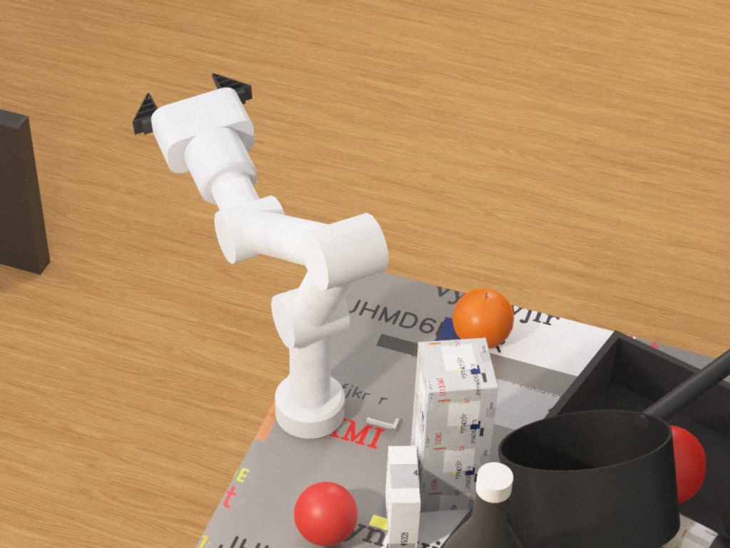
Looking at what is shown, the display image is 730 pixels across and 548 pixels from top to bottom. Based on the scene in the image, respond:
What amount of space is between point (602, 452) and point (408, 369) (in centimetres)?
30.0

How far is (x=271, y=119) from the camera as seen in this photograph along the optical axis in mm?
3356

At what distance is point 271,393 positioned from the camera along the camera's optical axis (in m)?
2.760

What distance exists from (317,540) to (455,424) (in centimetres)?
18.7

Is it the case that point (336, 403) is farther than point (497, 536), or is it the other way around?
point (336, 403)

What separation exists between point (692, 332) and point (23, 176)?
128.1 cm

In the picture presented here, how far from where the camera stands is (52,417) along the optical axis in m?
2.703

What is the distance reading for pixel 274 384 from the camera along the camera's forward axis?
2777 millimetres

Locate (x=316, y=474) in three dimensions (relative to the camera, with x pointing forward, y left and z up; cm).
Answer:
(168.0, 5.3, -22.0)

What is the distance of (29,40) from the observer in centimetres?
355.3

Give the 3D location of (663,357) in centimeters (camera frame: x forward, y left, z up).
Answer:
(172.2, -33.5, -9.3)

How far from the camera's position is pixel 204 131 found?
5.690 ft

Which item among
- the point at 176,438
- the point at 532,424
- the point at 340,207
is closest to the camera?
the point at 532,424

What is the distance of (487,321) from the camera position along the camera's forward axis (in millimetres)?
1783

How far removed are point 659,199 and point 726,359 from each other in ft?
5.324

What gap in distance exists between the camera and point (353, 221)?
147.2 centimetres

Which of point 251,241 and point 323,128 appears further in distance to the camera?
point 323,128
